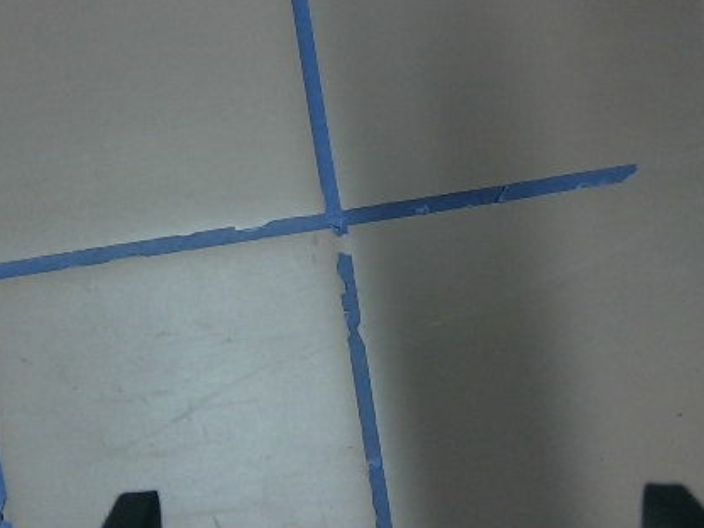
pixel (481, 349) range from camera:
49.2 cm
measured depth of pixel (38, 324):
49.0 cm
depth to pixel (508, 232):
48.2 cm
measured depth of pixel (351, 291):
48.7 cm
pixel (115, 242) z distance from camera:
48.3 cm
